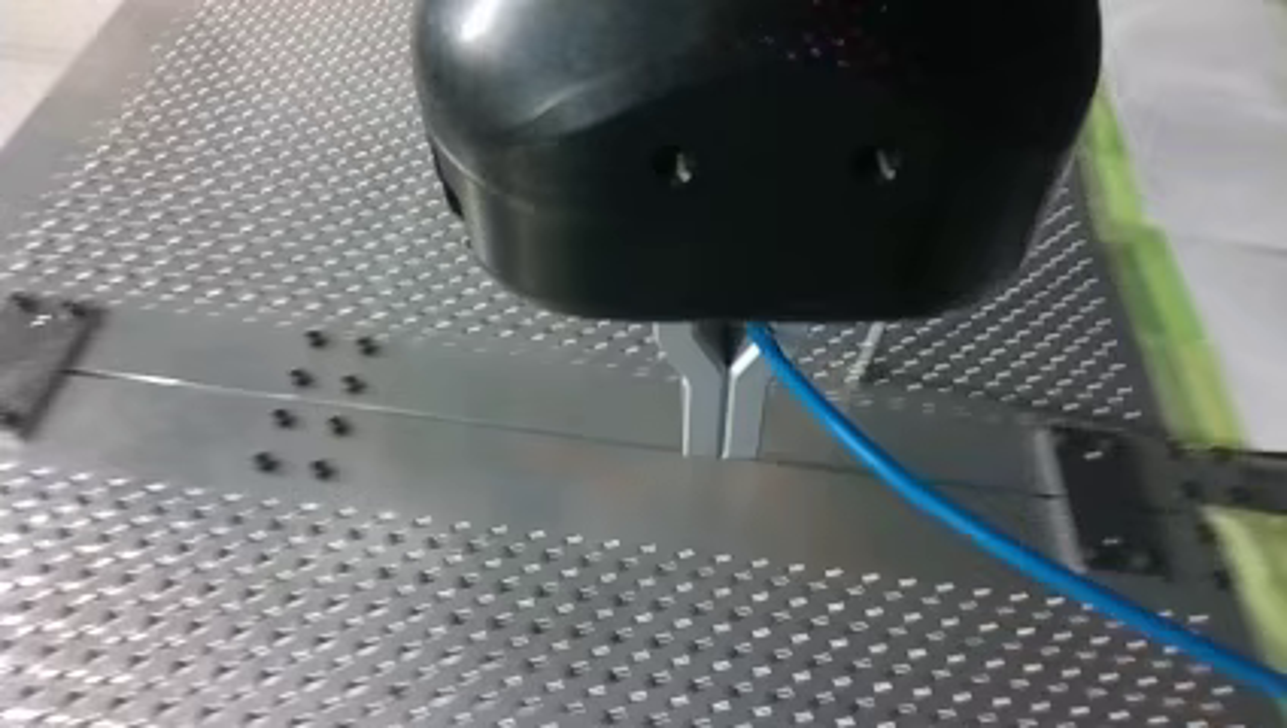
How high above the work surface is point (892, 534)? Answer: It's 0.000 m up.
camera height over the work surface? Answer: It's 0.435 m up.
